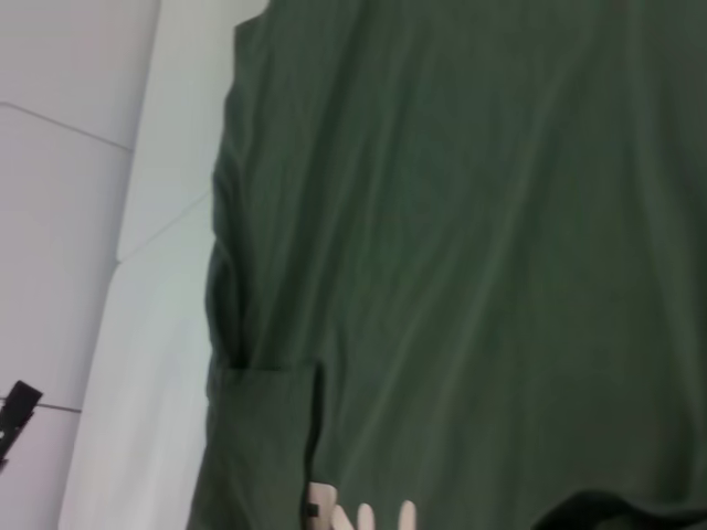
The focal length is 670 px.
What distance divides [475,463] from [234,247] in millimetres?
341

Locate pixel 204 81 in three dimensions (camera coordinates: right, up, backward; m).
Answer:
(-0.181, 0.221, -0.787)

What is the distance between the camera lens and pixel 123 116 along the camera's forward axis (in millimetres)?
1006

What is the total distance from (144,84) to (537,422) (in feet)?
3.011

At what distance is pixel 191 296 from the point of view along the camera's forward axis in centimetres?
65.1

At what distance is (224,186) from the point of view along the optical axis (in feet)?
2.068

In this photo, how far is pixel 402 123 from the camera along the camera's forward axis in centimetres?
42.9

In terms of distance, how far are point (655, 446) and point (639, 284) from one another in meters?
0.062

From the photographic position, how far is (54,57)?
3.139ft

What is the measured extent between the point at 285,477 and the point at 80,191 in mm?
675

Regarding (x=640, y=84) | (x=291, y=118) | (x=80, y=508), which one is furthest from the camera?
(x=80, y=508)

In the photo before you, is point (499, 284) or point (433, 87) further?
point (433, 87)

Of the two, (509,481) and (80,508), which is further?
(80,508)

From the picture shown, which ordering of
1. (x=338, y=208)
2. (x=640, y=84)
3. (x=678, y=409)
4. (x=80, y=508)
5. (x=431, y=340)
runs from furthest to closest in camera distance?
(x=80, y=508) → (x=338, y=208) → (x=431, y=340) → (x=640, y=84) → (x=678, y=409)

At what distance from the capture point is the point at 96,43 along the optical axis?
0.996 metres

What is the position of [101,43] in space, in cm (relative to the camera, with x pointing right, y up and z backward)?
(-38.3, 33.5, -100.1)

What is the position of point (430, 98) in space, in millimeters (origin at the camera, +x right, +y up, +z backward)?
(43, 105, -411)

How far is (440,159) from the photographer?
38.9cm

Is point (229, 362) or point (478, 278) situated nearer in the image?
point (478, 278)

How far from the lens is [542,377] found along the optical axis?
0.291 metres

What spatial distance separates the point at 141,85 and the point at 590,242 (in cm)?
89.9

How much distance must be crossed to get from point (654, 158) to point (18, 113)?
88.2 centimetres

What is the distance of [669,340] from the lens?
9.79 inches
